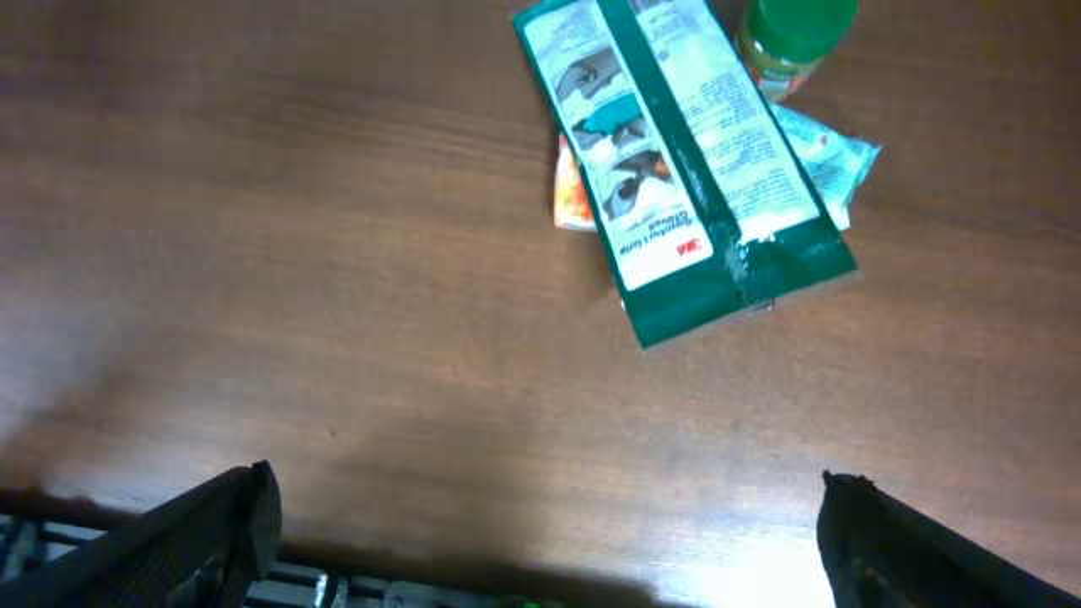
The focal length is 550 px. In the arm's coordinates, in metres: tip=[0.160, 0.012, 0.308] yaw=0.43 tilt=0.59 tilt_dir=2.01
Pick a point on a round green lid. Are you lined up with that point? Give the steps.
Round green lid: at (798, 27)
Spot straight below the gripper: (539, 416)
Error right in the image ~ 0.169 m
Error up in the image ~ 0.257 m
Image right, in the arm's axes = (cos(yaw), sin(yaw)) = (cos(0.43), sin(0.43)) = (0.909, 0.417)
Image up, in the arm's axes = (-sin(yaw), cos(yaw)) = (-0.417, 0.909)
Move = error right * image right + error up * image up = 0.169 * (0.909, 0.417) + 0.257 * (-0.417, 0.909) = (0.046, 0.304) m
Goal = tip + move = (0.160, 0.012) + (0.046, 0.304) = (0.206, 0.316) m
Distance to move = sqrt(0.046**2 + 0.304**2) = 0.307 m
Lined up (within 0.02 m)? 0.307 >= 0.02, so no
